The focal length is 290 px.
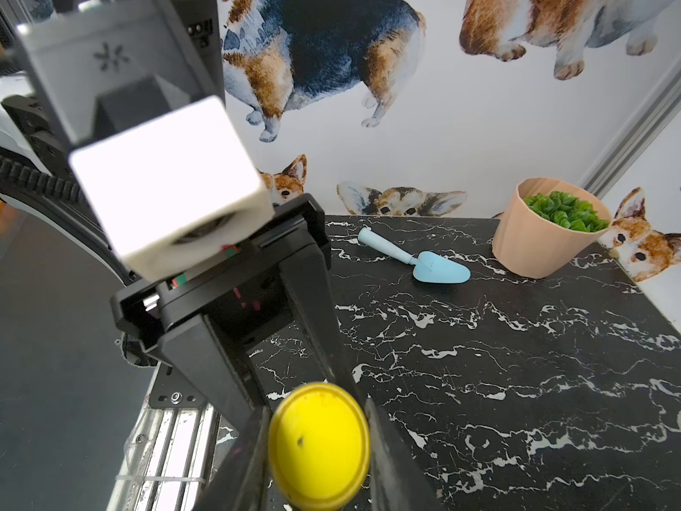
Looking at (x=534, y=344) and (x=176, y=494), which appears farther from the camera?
(x=534, y=344)

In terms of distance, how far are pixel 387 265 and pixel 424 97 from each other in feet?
0.905

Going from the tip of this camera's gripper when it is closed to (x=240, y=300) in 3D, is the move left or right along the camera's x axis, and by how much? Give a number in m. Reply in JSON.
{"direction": "left", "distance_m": 0.039}

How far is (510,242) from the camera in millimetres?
513

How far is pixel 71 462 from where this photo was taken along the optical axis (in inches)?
11.48

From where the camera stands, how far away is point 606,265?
57.6cm

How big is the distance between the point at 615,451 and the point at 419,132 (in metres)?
0.504

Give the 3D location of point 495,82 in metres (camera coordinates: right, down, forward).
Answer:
(0.253, -0.265, 0.494)

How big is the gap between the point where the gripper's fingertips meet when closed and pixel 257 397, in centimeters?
4.1

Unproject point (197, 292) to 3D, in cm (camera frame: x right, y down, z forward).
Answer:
(-6.0, 1.4, 11.4)

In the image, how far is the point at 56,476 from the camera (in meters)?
0.282

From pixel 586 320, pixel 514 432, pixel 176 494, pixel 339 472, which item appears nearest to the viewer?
pixel 339 472

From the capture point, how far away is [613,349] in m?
0.460

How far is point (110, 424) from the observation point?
31.8 centimetres

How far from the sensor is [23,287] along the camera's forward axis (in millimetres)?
417

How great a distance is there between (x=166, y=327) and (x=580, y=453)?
479 mm

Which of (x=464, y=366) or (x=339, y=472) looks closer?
(x=339, y=472)

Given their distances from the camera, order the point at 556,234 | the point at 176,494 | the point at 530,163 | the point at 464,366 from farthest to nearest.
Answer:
the point at 530,163 > the point at 556,234 > the point at 464,366 > the point at 176,494

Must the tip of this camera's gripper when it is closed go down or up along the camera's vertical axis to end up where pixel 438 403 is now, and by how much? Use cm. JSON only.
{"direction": "down", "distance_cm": 12.9}

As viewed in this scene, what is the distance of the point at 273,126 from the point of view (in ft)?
1.700

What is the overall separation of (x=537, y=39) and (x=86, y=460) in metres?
0.791

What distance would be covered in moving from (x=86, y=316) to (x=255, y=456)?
0.488 metres

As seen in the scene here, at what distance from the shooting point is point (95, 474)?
0.288 metres

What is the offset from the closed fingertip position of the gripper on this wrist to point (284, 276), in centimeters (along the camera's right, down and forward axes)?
(-1.8, -4.3, 2.8)

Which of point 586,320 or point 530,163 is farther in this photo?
point 530,163

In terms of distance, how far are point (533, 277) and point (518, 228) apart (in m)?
0.102

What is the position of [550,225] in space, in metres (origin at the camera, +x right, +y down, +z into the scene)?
(0.305, -0.040, 0.443)
